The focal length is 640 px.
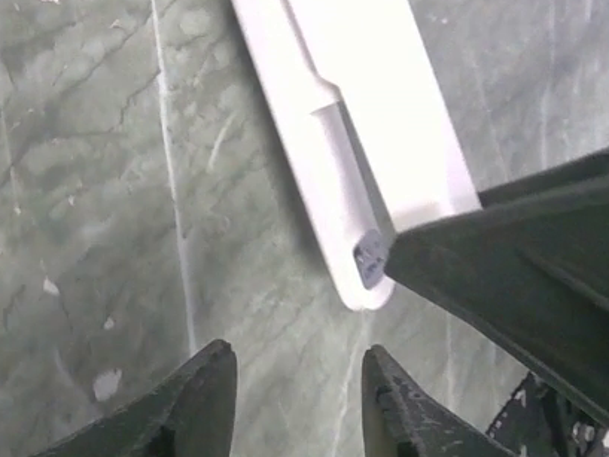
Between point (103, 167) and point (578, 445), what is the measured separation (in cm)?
29.8

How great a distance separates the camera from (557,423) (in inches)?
12.77

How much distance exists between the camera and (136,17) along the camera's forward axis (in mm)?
167

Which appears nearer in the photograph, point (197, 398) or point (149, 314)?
point (197, 398)

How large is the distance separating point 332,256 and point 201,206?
0.142 ft

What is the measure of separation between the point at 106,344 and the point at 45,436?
0.084ft

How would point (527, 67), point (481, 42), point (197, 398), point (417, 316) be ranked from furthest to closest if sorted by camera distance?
1. point (527, 67)
2. point (481, 42)
3. point (417, 316)
4. point (197, 398)

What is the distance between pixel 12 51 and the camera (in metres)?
0.147

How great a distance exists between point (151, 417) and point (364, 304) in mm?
117

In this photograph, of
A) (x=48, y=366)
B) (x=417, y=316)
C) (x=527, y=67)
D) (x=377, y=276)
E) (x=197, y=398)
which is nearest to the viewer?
(x=197, y=398)

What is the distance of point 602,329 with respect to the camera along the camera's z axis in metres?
0.144

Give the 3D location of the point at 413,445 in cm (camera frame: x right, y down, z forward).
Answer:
(1.5, 2.9, 8.4)

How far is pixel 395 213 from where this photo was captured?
0.559ft

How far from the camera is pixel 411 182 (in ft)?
0.551

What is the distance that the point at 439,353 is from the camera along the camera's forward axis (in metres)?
0.263

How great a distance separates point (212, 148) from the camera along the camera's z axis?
0.183 meters

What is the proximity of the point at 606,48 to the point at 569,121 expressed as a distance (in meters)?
0.068

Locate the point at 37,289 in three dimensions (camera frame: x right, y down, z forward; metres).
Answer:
(-0.061, 0.014, 0.149)

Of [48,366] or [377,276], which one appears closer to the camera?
[48,366]

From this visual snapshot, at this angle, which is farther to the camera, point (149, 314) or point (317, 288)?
point (317, 288)

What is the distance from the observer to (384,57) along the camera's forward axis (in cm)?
16.4

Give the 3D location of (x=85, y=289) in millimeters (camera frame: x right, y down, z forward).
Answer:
(-53, 15, 157)

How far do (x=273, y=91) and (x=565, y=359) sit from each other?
0.345 feet
